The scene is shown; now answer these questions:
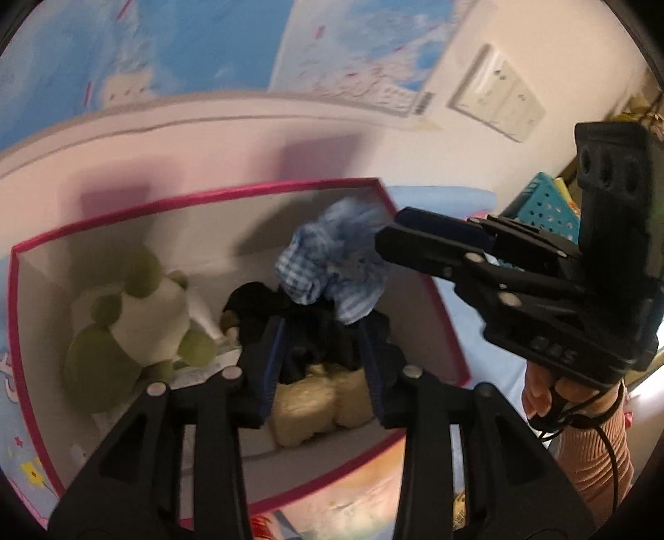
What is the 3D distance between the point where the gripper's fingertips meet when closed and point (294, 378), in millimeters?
44

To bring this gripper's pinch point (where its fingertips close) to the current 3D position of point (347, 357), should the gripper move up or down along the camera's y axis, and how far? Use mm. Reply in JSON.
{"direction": "down", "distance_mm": 33}

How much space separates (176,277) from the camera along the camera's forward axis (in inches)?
7.31

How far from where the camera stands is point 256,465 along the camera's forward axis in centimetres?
13.3

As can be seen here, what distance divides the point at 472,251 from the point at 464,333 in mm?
244

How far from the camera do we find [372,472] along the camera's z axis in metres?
0.13

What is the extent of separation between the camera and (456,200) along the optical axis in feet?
1.17

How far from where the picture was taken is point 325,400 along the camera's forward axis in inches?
6.07

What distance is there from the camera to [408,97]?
0.18 metres

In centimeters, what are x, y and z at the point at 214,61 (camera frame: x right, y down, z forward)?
(-6.0, -11.2, 10.2)

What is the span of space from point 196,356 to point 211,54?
0.637 feet

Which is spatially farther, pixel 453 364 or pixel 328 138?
pixel 328 138

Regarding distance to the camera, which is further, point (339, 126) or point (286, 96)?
point (339, 126)

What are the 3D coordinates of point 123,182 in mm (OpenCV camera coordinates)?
(-143, -57, 137)

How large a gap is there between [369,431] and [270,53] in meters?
0.25

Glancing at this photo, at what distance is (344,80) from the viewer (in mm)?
148

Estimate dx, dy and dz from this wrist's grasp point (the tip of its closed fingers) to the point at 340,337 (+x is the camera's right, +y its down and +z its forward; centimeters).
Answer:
(1.3, 1.6, 3.5)

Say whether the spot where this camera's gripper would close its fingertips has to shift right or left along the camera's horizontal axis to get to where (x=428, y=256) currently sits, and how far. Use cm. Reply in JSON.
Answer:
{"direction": "right", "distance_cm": 4.8}

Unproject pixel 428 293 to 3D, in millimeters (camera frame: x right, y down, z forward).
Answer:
(79, 24, 177)

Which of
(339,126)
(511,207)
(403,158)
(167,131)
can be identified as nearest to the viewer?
(167,131)

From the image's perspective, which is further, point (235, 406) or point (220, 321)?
point (220, 321)

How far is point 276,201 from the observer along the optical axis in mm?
173

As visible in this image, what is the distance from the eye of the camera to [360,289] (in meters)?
0.16

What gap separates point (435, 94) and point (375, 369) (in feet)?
0.77

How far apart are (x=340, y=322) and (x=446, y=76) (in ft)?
0.76

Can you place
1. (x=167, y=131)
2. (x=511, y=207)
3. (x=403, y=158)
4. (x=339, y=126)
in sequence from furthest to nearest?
(x=511, y=207) > (x=403, y=158) > (x=339, y=126) > (x=167, y=131)

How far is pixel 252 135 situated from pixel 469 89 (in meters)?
0.21
